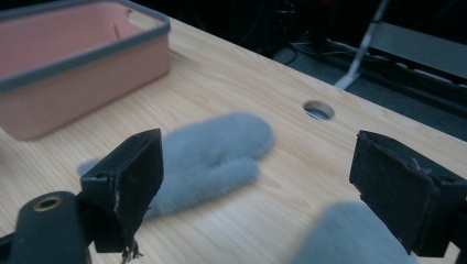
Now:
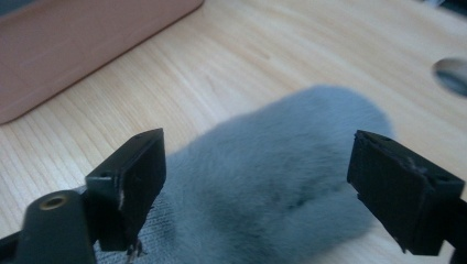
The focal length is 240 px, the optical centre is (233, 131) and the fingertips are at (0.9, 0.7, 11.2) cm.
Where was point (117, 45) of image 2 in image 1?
[113, 93]
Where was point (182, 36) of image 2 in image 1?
[155, 90]
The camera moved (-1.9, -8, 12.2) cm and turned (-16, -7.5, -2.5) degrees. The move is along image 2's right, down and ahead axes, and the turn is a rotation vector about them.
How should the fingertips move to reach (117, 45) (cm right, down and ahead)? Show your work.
In image 1: (113, 93)
Lens distortion: small
Without the rotation = (113, 93) rotated by (16, 7.5, 2.5) degrees = (145, 19)
Shift in x = 145 - 117 = 28 px
Pixels from centre = 145 - 233 = -88 px
Depth = (focal length * move right - pixels from centre * move ahead) / shift = (240 * (-1.9) - (-88) * 12.2) / 28 = (-456 - (-1073.6)) / 28 = 617.6 / 28 = 22.1 cm
Right of the camera = (x - centre x) * depth / focal length = (117 - 233) * 22.1 / 240 = -10.7 cm
Down from the camera = (y - centre y) * depth / focal length = (45 - 131) * 22.1 / 240 = -7.9 cm
Offset = (right, down, depth) - fingertips = (-10.7, -7.9, 22.1) - (0.9, 0.7, 11.2) = (-11.6, -8.6, 10.9) cm
Would closing now pinch that exact spot? no
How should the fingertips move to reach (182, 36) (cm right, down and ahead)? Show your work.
In image 1: (155, 90)
Lens distortion: small
Without the rotation = (155, 90) rotated by (16, 7.5, 2.5) degrees = (187, 15)
Shift in y = 15 - 36 = -21 px
Pixels from centre = 15 - 131 = -116 px
Depth = (focal length * move down - pixels from centre * move ahead) / shift = (240 * (-8) - (-116) * 12.2) / (-21) = (-1920 - (-1415.2)) / (-21) = -504.8 / (-21) = 24.0 cm
Right of the camera = (x - centre x) * depth / focal length = (182 - 233) * 24.0 / 240 = -5.1 cm
Down from the camera = (y - centre y) * depth / focal length = (36 - 131) * 24.0 / 240 = -9.5 cm
Offset = (right, down, depth) - fingertips = (-5.1, -9.5, 24.0) - (0.9, 0.7, 11.2) = (-6.0, -10.2, 12.8) cm
Would closing now pinch that exact spot? no
